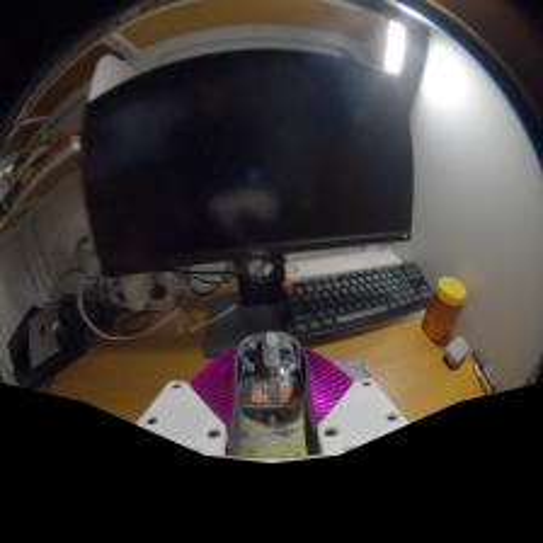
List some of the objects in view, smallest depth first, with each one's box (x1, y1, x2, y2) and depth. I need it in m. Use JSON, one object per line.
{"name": "black computer monitor", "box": [82, 51, 412, 276], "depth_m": 0.235}
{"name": "black keyboard", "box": [286, 262, 431, 337], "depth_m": 0.397}

